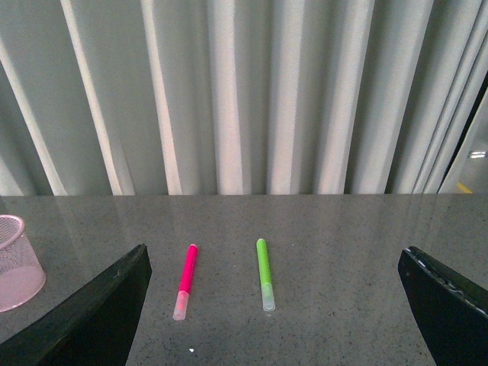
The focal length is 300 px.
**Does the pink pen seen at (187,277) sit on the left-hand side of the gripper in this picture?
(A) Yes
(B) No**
A

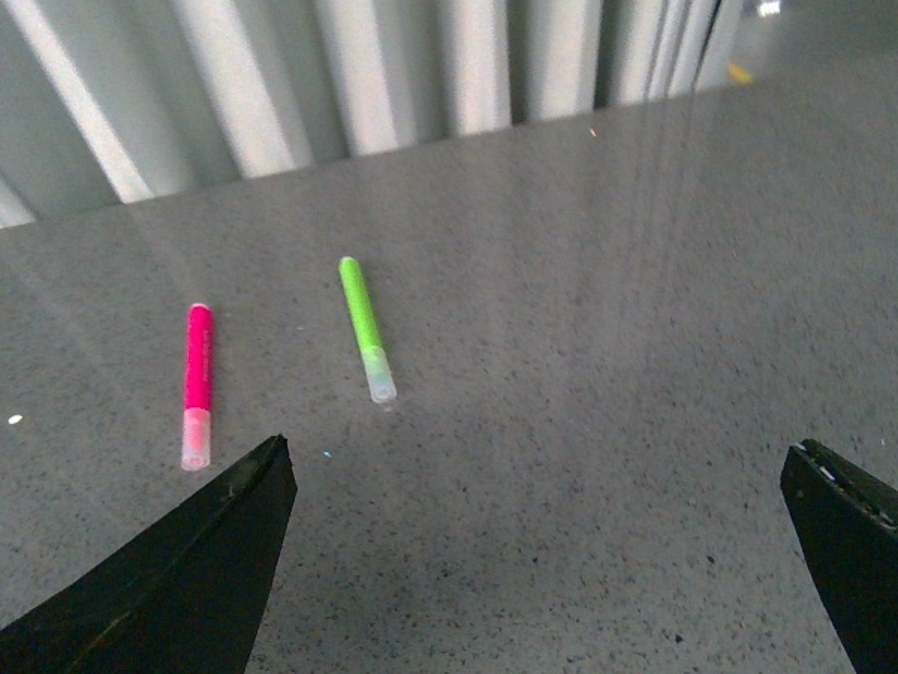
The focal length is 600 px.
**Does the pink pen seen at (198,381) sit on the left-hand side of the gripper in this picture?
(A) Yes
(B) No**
A

